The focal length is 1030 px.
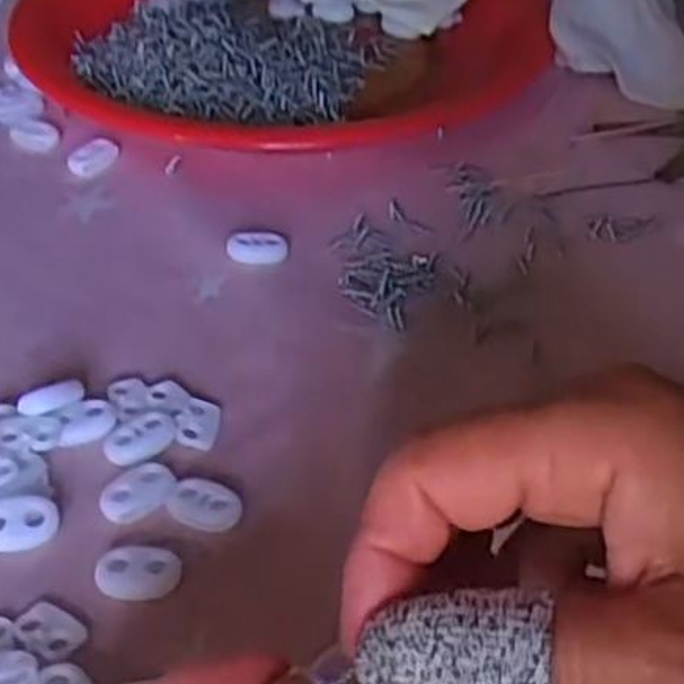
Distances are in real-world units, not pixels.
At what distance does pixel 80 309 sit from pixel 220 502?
10.9 centimetres

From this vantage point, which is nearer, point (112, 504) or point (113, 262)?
point (112, 504)

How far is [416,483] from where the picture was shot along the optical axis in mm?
205

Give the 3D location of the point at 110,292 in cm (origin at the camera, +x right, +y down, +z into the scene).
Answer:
(-8.3, -1.8, 37.5)

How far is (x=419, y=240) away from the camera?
1.315 feet

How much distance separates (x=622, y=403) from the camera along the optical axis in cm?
19.8

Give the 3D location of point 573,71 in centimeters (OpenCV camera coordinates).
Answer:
(11.0, -12.8, 49.0)

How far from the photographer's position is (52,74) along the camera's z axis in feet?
1.49

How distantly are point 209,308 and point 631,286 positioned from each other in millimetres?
153

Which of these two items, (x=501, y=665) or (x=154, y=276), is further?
(x=154, y=276)

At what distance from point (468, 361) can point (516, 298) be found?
0.115 feet

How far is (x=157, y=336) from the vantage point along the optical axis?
14.00 inches

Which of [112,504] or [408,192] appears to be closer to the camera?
[112,504]

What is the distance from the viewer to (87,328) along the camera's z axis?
0.36 m

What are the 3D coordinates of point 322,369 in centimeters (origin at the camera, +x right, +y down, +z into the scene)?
(-0.7, 0.9, 34.7)

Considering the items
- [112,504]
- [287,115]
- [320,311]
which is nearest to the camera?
[112,504]

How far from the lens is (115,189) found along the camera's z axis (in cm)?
42.5

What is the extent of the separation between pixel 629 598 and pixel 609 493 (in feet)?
0.07

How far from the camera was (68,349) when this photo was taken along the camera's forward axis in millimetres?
354

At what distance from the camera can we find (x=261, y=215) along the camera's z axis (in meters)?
0.41

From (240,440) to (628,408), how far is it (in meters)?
0.15

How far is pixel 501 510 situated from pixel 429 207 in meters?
0.23

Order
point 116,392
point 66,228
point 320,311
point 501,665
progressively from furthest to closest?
point 66,228 → point 320,311 → point 116,392 → point 501,665
